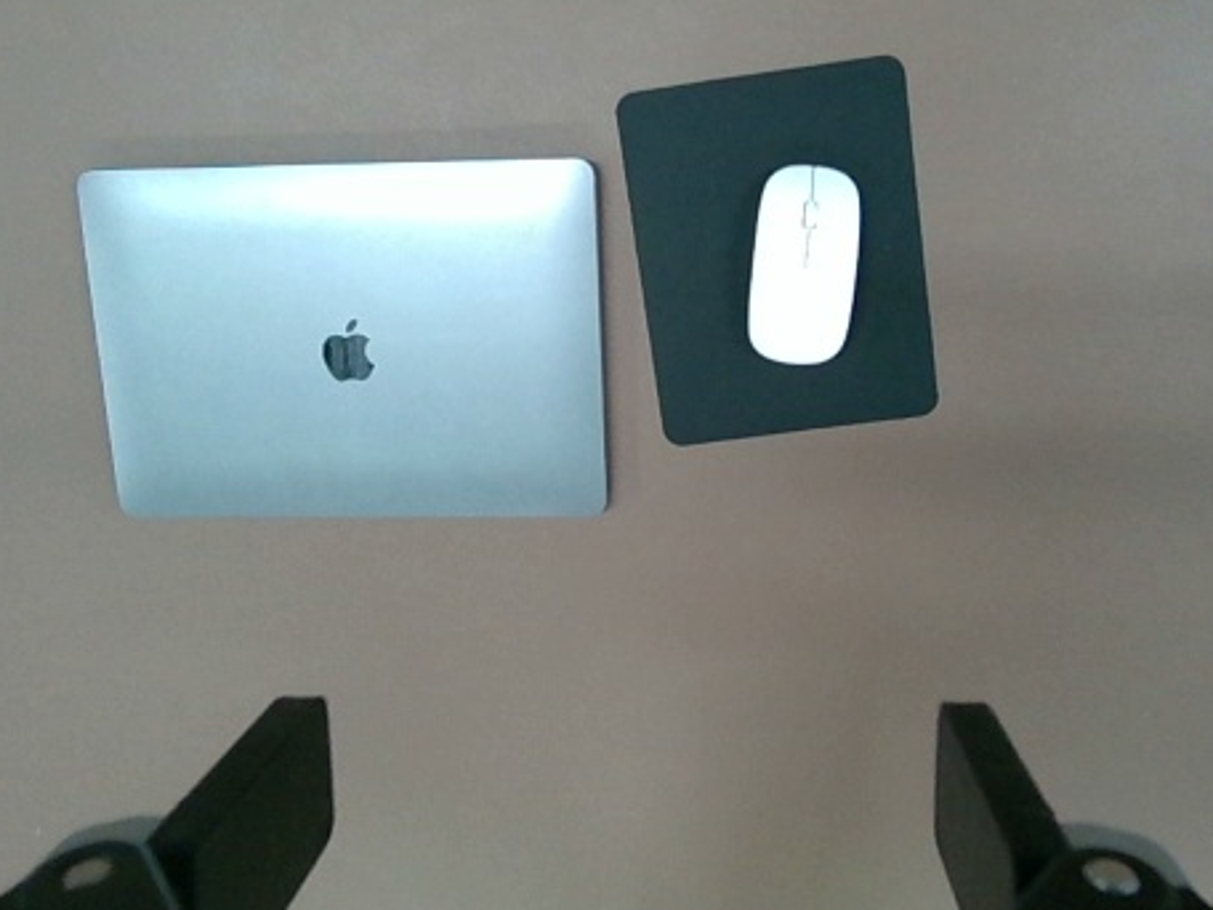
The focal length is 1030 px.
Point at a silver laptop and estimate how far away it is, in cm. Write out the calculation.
Pixel: (336, 339)
Opposite edges: (98, 349), (598, 335)
Size in pixels = sqrt((598 - 98)^2 + (349 - 335)^2) = 500 px
Real size: about 30.4 cm
Distance from the camera = focal length * real size / size in pixels = 1030 * 30.4 / 500 = 62.6 cm
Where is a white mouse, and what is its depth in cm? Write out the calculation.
Pixel: (809, 206)
Opposite edges: (795, 361), (814, 166)
Size in pixels = sqrt((814 - 795)^2 + (361 - 166)^2) = 196 px
Real size: about 10.9 cm
Distance from the camera = focal length * real size / size in pixels = 1030 * 10.9 / 196 = 57.3 cm
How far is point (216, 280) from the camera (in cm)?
60.5
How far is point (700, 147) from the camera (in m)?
0.588
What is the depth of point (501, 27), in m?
0.580
